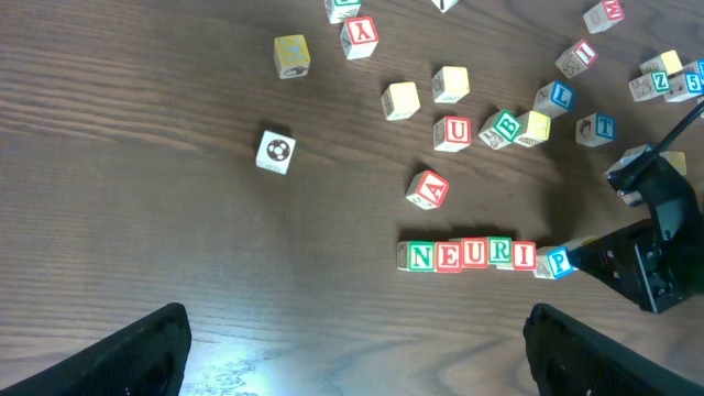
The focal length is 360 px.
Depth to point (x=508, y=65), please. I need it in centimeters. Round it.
45

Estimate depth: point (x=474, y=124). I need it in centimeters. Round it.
43

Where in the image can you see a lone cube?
(x=275, y=153)

